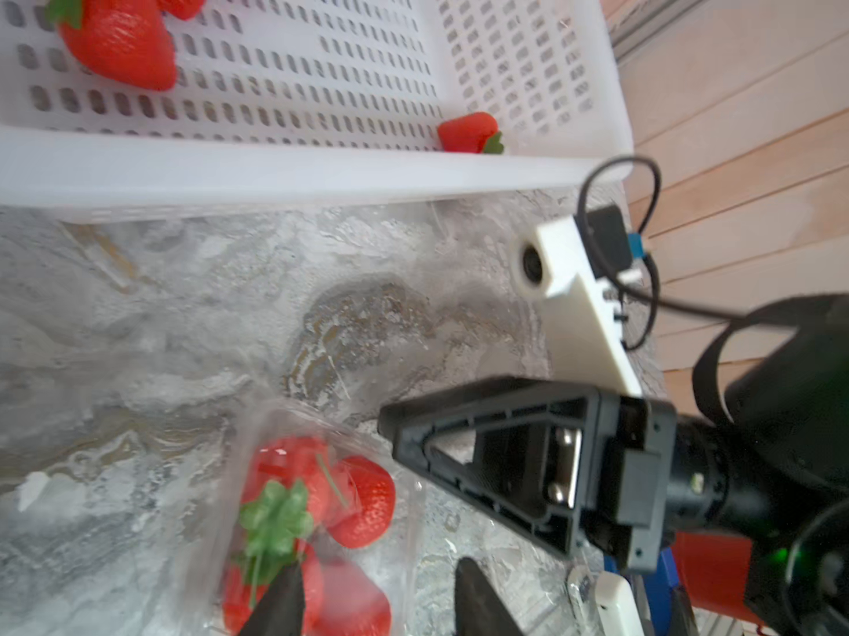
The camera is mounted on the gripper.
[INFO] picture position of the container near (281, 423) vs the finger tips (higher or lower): higher
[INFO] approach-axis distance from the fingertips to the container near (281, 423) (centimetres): 10
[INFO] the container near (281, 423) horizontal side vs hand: left
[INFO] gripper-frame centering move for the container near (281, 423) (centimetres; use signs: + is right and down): -5, 3
